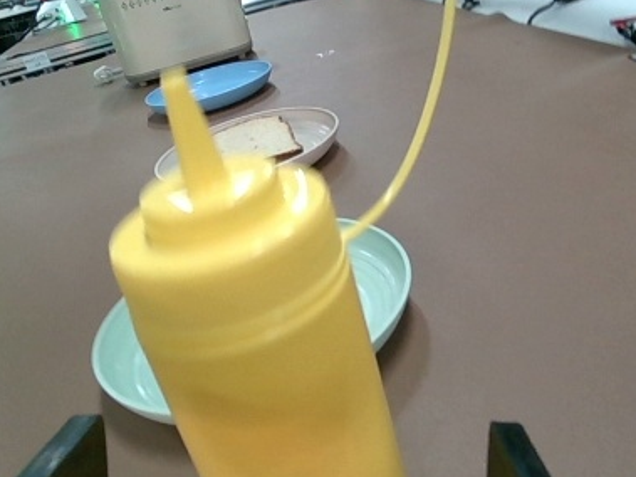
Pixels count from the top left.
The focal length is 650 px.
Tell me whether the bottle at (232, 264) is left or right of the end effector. Left
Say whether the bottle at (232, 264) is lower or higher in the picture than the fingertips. Higher
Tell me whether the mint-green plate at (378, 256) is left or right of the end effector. Right
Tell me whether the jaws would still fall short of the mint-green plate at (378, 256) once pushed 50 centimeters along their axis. Nope
